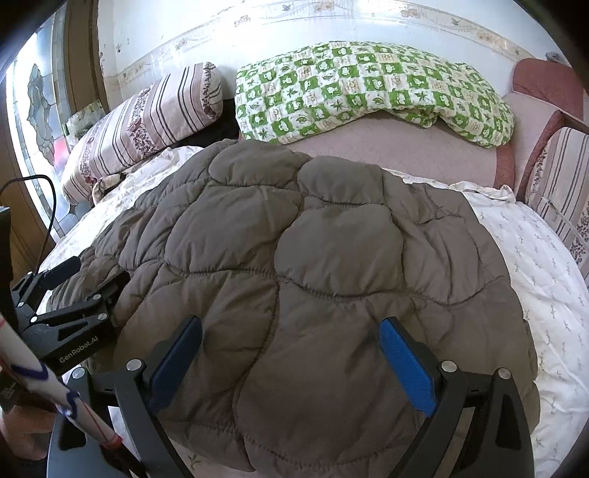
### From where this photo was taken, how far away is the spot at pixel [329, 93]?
Approx. 37 cm

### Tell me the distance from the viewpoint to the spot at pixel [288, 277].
Approx. 14 cm

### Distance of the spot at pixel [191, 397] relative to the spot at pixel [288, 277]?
Approx. 9 cm

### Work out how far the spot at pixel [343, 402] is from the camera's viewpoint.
Approx. 9 cm

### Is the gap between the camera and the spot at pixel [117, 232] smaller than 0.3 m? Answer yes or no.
Yes

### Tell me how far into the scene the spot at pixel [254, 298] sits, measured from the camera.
Approx. 13 cm

